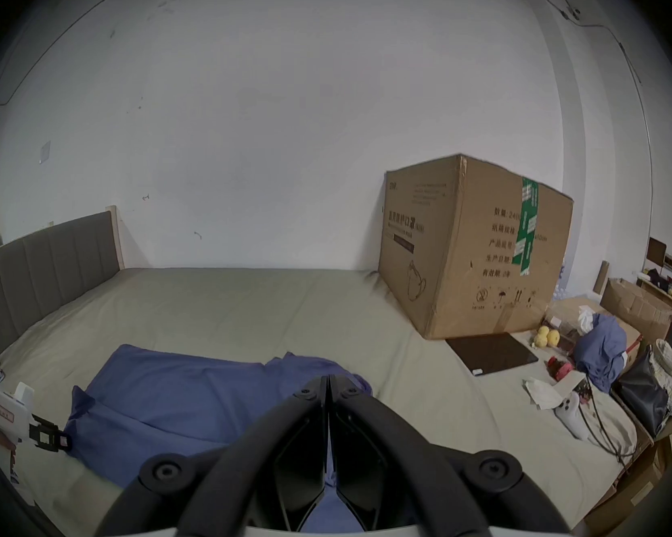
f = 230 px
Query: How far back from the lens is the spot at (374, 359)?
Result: about 50.7 centimetres
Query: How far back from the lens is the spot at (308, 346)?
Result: about 54.3 centimetres
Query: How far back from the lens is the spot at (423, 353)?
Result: about 53.2 centimetres
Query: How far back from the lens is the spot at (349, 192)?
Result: about 103.8 centimetres
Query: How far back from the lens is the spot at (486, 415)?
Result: about 32.7 centimetres
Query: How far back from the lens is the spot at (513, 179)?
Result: about 45.9 centimetres
